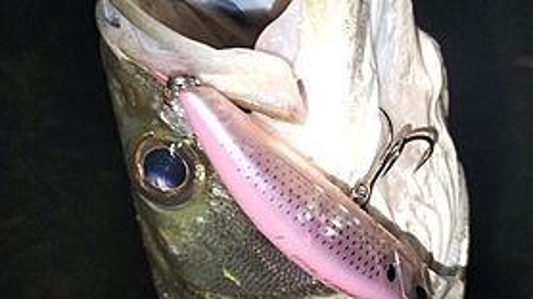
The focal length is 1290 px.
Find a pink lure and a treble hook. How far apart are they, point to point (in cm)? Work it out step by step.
Pink lure: at (303, 207), depth ≈ 33.4 cm
Treble hook: at (392, 158), depth ≈ 36.0 cm
Offset across the image ≈ 2.8 cm
Depth offset = 36.0 - 33.4 = 2.6 cm
Distance = √(offset across the image² + depth offset²) = √(2.8² + 2.6²) = 3.8 cm
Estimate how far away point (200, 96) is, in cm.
33.1
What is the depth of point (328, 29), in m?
0.330
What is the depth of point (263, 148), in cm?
33.4
